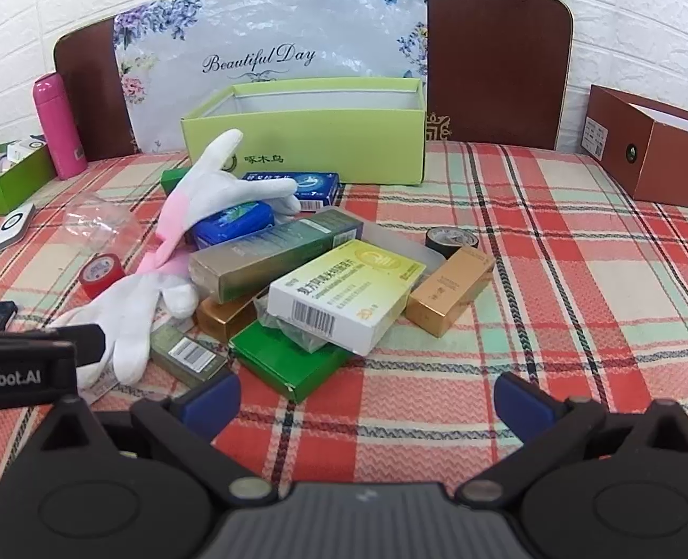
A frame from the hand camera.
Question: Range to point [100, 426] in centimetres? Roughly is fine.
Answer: roughly 7 centimetres

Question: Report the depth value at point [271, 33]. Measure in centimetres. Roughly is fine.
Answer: roughly 47 centimetres

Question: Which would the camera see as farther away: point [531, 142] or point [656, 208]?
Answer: point [531, 142]

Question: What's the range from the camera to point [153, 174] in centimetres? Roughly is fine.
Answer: roughly 51 centimetres

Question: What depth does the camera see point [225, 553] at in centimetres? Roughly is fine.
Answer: roughly 4 centimetres

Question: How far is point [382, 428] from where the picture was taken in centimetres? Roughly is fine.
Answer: roughly 22 centimetres

